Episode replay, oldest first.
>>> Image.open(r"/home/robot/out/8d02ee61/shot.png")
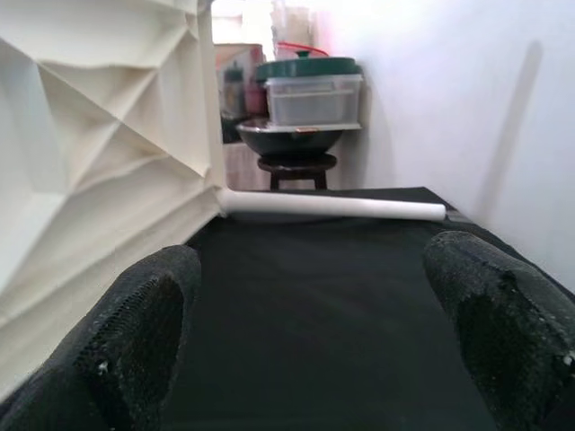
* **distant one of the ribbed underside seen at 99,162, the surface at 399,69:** the surface at 399,69
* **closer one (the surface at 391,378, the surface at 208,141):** the surface at 391,378
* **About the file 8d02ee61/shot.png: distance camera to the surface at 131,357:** 0.06m
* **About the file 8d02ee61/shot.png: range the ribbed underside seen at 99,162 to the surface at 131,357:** 0.33m
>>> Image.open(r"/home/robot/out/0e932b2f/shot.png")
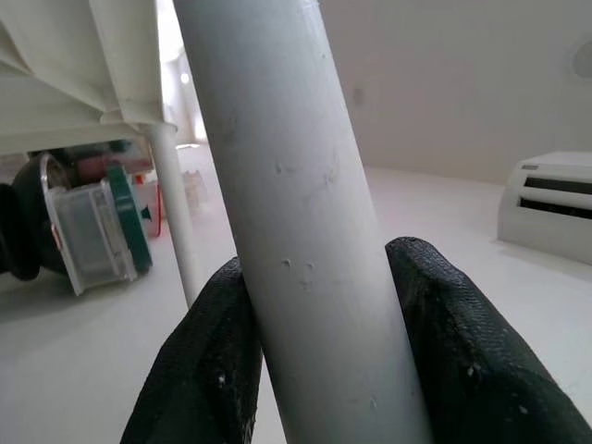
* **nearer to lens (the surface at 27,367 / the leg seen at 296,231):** the leg seen at 296,231
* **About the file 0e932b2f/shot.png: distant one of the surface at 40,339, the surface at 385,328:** the surface at 40,339
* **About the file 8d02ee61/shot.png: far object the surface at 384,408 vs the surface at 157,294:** the surface at 384,408
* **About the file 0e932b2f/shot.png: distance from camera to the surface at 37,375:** 0.79m
